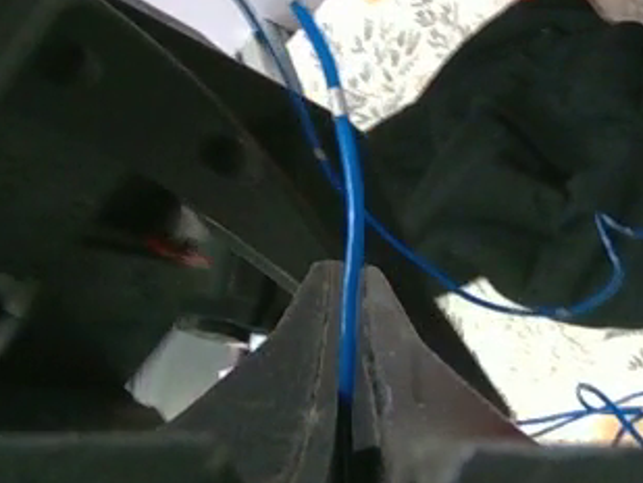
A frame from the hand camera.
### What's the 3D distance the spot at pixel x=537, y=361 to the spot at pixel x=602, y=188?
11.9cm or so.

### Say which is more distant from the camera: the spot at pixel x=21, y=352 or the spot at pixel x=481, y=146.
It's the spot at pixel x=481, y=146.

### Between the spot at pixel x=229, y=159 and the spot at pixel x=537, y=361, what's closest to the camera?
Should be the spot at pixel x=229, y=159.

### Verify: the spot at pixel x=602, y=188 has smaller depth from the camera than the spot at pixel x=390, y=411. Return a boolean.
False

